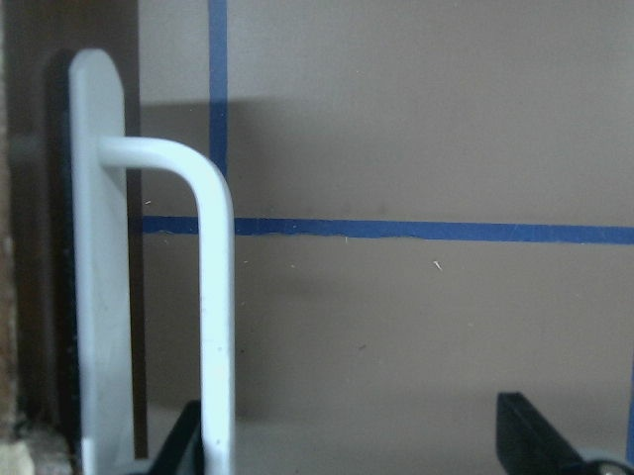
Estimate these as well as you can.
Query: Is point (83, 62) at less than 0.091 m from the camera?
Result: no
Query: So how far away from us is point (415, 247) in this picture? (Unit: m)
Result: 0.257
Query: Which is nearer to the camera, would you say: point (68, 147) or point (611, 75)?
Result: point (68, 147)
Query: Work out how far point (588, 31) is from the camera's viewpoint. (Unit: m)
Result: 0.244
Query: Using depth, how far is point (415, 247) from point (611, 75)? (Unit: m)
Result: 0.139
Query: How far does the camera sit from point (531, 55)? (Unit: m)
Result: 0.246
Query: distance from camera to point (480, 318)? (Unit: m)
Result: 0.259
